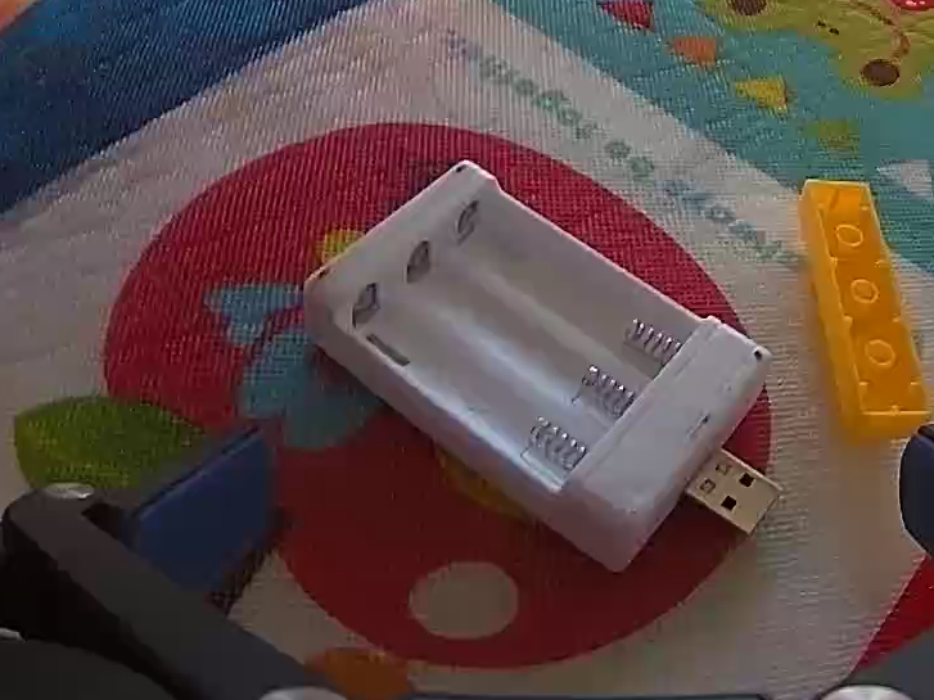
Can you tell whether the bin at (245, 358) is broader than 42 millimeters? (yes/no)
The camera can't see the bin from here.

